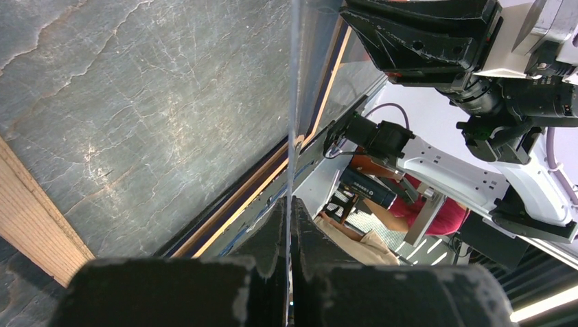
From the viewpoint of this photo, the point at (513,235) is 102.5 centimetres away.
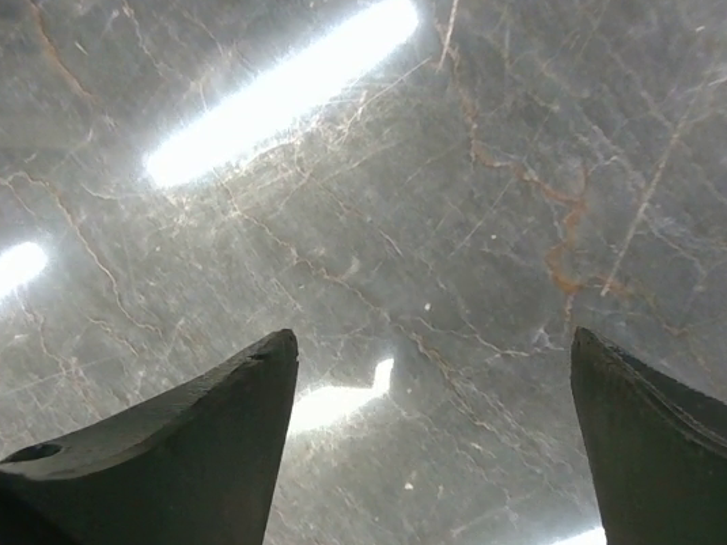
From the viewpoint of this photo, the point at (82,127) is 20.6 centimetres away.
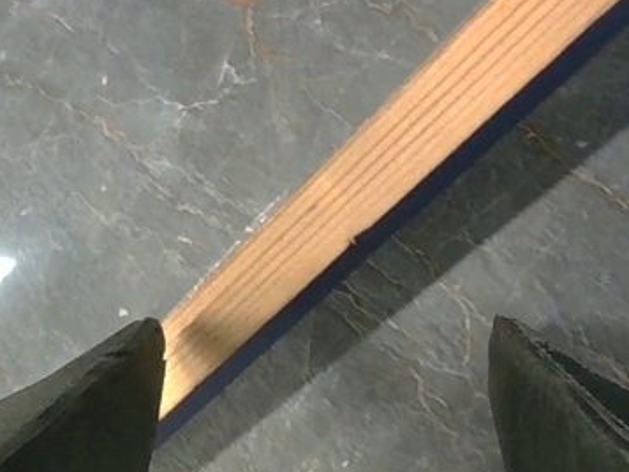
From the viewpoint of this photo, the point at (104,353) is 12.2 centimetres away.
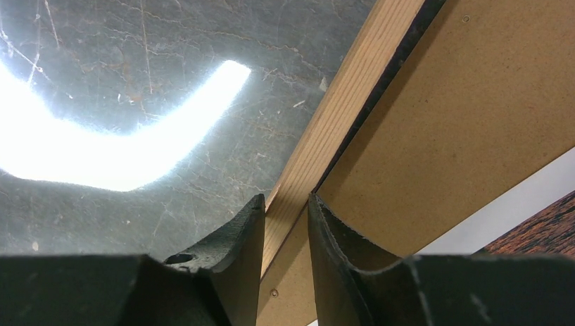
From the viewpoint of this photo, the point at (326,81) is 17.0 centimetres away.
